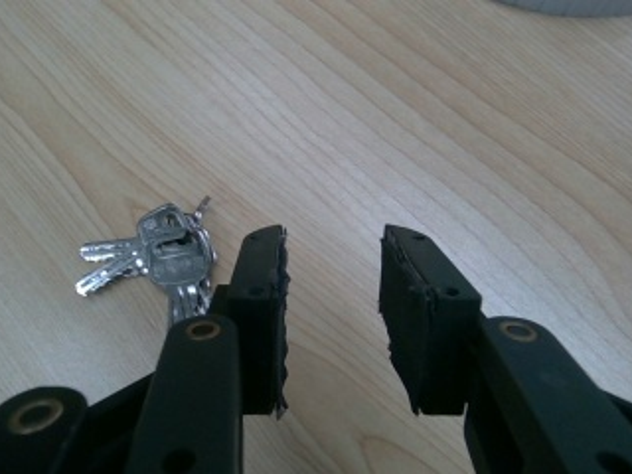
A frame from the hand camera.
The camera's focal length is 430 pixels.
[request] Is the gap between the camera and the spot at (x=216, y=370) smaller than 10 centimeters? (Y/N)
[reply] Y.
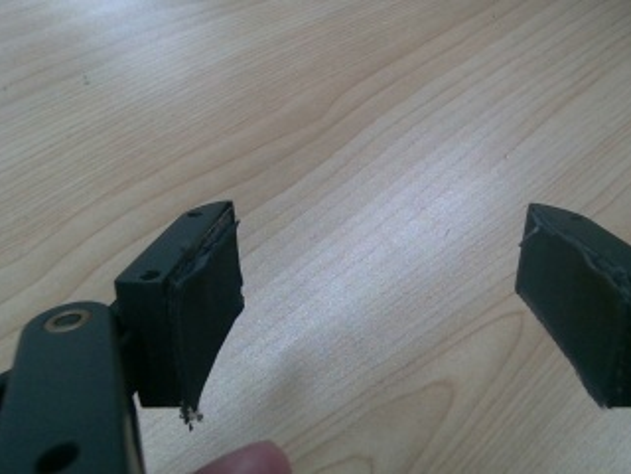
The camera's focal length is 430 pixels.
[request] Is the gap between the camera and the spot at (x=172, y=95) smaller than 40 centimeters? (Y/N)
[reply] Y.
